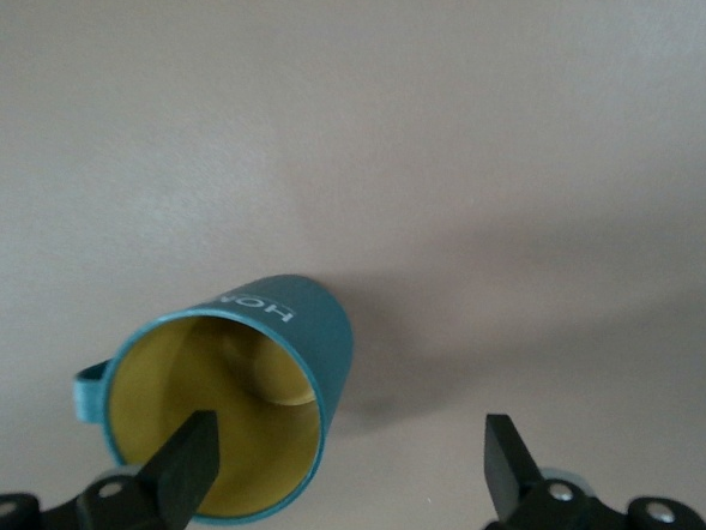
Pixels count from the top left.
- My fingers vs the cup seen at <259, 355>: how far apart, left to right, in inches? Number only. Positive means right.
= -2.3
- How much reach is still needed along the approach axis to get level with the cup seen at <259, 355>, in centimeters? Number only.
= 9.5
